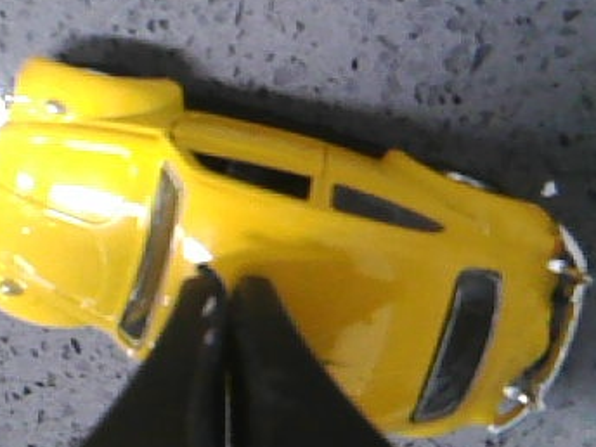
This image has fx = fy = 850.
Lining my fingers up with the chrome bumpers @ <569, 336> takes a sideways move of 0.058 metres to the right.
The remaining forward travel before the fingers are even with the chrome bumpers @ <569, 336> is 0.024 metres.
